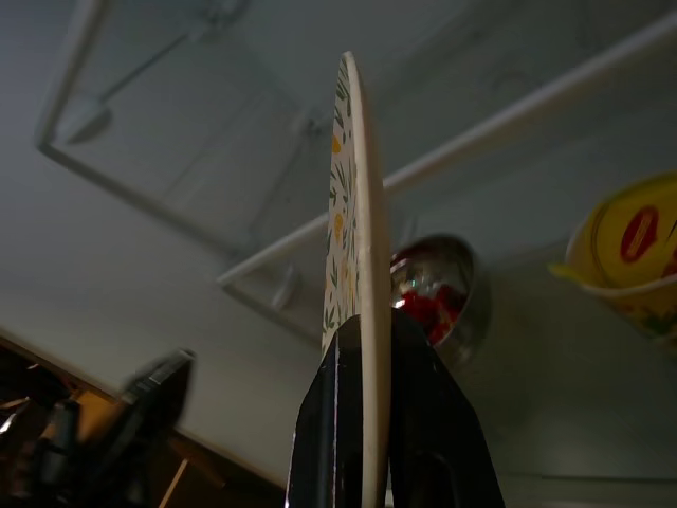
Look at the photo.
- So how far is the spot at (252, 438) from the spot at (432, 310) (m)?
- Approximately 0.21 m.
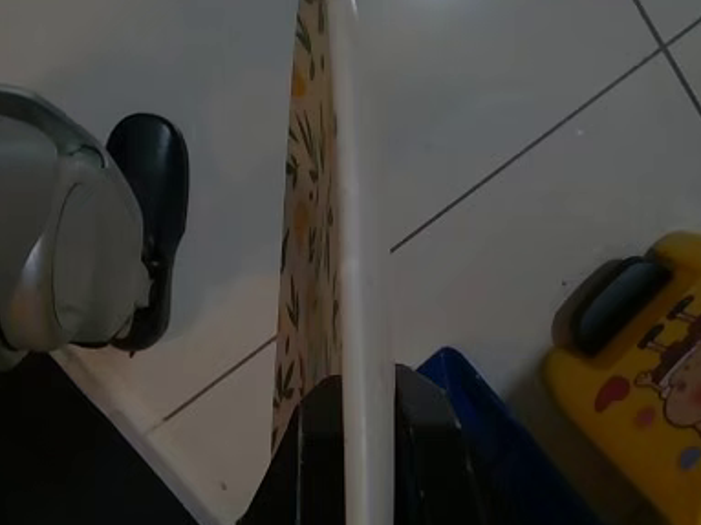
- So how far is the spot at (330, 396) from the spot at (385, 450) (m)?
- Approximately 0.01 m.
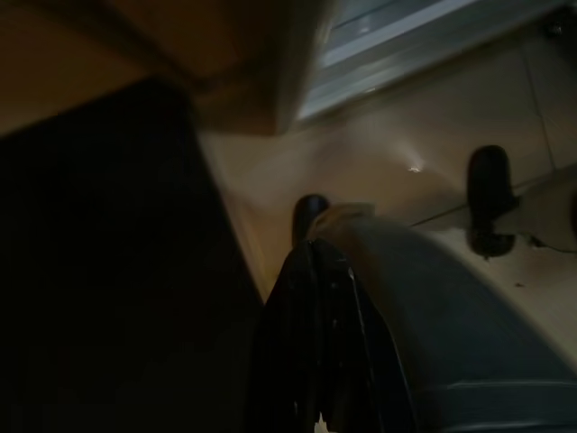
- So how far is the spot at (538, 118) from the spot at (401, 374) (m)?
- Approximately 0.73 m.
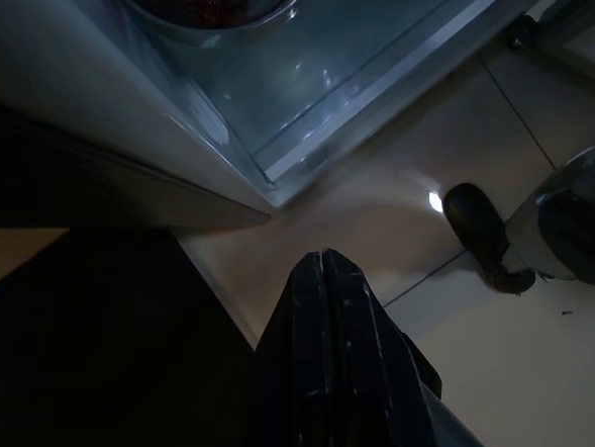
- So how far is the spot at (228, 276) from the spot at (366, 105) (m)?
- Approximately 0.39 m.
